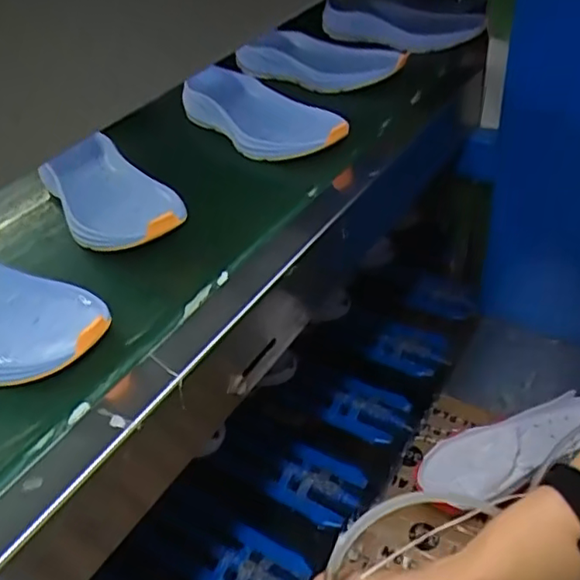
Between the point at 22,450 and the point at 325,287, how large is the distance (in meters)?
0.53

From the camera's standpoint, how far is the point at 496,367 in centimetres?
86.2

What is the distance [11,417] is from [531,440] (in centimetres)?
58.3

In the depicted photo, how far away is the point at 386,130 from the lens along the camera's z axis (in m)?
0.63

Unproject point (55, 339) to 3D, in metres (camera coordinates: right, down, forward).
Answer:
(-0.165, 0.035, 0.418)

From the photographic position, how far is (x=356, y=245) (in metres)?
0.91

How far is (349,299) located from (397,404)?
0.545 ft

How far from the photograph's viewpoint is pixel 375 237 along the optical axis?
0.90 m

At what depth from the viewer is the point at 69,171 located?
0.56 meters

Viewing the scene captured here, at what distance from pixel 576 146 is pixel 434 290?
0.38m

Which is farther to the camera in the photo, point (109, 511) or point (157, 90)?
point (157, 90)

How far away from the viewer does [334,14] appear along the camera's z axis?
701 millimetres

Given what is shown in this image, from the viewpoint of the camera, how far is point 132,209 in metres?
0.52

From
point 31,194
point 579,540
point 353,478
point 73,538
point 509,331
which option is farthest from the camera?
point 509,331

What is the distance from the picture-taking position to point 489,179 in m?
0.75

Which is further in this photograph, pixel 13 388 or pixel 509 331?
pixel 509 331

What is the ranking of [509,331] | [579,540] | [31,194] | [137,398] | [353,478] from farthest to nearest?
1. [509,331]
2. [353,478]
3. [31,194]
4. [137,398]
5. [579,540]

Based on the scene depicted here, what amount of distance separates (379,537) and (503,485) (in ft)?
0.51

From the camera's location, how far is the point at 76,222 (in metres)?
0.51

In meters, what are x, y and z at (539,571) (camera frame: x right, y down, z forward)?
(0.140, 0.158, 0.335)

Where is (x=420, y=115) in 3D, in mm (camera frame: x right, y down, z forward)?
(141, -188, 641)

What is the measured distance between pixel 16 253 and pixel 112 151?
0.13 metres

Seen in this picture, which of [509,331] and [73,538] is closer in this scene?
[73,538]
